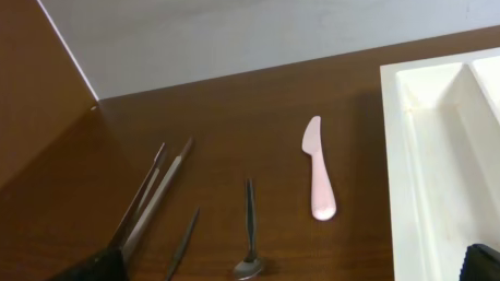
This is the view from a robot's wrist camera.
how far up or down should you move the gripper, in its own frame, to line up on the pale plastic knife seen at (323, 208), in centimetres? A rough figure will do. down 12 centimetres
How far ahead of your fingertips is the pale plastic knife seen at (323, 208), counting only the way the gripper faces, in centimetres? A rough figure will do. 19 centimetres
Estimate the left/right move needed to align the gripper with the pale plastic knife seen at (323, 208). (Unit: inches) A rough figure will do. right 1 inch
